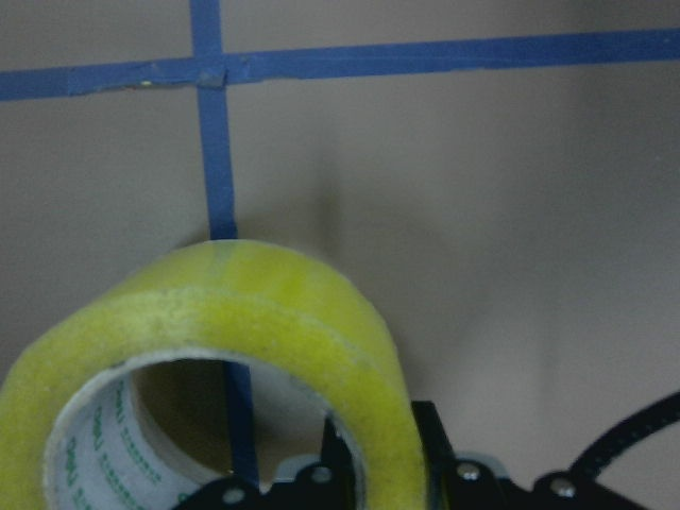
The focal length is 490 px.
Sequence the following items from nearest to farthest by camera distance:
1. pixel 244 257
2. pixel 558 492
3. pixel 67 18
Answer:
pixel 558 492 → pixel 244 257 → pixel 67 18

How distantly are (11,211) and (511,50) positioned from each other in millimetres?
189

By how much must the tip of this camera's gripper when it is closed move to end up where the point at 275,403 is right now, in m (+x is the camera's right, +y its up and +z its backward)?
(-0.037, 0.001, -0.030)

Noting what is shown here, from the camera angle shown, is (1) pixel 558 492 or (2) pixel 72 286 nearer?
(1) pixel 558 492

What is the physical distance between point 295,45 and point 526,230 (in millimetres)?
104

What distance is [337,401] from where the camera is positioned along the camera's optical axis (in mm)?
116

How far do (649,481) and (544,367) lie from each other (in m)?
0.065

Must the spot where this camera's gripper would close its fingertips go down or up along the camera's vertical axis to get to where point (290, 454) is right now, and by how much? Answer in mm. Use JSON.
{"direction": "down", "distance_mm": 21}

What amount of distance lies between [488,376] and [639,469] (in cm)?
7.1

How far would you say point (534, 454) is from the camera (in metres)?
0.192

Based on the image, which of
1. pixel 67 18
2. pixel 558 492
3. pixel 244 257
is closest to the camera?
pixel 558 492

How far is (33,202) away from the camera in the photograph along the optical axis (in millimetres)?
181

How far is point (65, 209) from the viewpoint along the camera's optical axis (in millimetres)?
182

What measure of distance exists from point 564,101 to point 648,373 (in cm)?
10.6

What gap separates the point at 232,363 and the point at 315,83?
0.107 meters

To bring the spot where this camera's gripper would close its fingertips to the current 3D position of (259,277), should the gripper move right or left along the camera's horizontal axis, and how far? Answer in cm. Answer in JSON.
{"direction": "left", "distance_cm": 3.3}

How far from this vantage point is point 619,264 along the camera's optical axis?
17.9 cm

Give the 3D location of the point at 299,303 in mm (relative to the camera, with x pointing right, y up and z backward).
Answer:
(-10, -12, -120)

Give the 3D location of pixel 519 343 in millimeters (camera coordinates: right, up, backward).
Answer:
(66, -33, -185)

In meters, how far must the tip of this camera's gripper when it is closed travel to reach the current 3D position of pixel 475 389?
0.049

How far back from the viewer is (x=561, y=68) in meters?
0.169

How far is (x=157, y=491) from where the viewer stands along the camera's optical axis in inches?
6.52

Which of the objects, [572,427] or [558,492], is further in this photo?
[572,427]

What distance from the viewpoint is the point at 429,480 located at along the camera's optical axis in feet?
0.412

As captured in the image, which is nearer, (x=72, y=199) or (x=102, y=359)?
(x=102, y=359)

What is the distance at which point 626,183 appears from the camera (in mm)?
174

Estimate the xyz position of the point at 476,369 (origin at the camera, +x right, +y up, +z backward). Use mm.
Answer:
(51, -43, -188)
